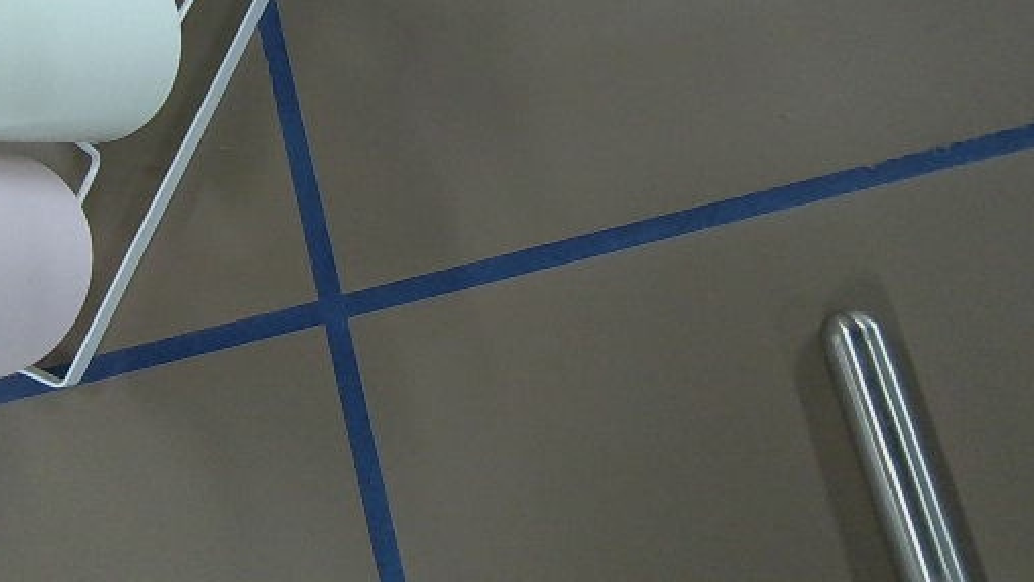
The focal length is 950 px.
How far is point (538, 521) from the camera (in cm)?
37.6
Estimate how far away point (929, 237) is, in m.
0.391
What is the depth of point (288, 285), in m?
0.396
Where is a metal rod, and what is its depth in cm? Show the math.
Pixel: (931, 546)
Edges: (874, 495), (940, 472)
Apparent size = sqrt((940 - 874)^2 + (495 - 472)^2) = 70 px
Actual size: about 2.6 cm
Depth = focal length * actual size / apparent size = 950 * 2.6 / 70 = 35.3 cm
